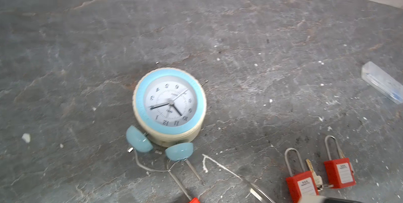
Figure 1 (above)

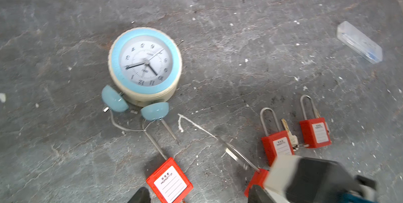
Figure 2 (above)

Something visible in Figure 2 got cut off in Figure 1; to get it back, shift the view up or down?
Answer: down
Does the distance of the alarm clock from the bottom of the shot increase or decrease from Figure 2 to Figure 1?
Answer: decrease
